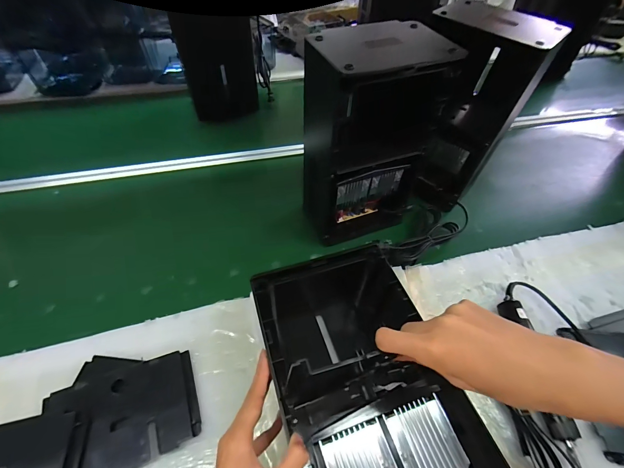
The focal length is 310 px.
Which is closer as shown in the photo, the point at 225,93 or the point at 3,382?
the point at 3,382

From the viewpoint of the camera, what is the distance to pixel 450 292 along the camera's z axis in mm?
568

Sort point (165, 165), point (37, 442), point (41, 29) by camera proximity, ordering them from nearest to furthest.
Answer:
point (37, 442), point (165, 165), point (41, 29)

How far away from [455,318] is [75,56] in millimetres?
1527

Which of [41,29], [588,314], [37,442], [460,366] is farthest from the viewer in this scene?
[41,29]

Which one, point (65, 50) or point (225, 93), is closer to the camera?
point (225, 93)

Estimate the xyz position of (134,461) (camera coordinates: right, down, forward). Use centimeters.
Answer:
(-22.2, 28.5, 38.3)

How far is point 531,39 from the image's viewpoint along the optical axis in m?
0.463

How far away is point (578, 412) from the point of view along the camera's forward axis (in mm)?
223

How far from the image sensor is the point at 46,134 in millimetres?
1078

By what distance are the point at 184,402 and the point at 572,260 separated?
0.778m

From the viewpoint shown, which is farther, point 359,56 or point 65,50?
point 65,50

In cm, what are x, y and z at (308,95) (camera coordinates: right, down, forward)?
(-0.6, -22.1, 48.9)

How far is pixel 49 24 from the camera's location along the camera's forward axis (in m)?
1.071

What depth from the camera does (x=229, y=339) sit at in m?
0.500

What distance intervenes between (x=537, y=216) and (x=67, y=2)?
161.1cm

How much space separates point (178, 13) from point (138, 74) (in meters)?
0.441

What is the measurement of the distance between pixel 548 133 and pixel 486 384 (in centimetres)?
115.9

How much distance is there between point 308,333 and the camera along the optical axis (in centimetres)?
49.8

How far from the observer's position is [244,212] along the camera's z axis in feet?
2.576

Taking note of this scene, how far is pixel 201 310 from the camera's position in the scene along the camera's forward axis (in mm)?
528

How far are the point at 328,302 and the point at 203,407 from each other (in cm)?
31.2

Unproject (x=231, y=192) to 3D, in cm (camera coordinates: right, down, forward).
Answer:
(-21.8, -11.1, 82.7)
